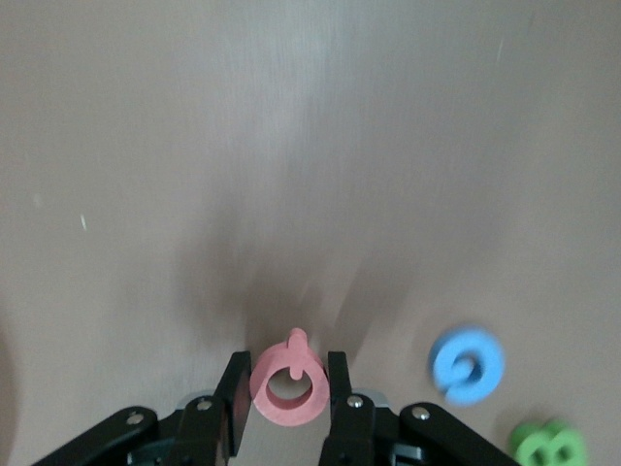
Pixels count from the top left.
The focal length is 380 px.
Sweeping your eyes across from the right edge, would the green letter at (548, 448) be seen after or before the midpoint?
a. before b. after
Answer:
a
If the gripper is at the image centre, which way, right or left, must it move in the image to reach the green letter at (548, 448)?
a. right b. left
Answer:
a
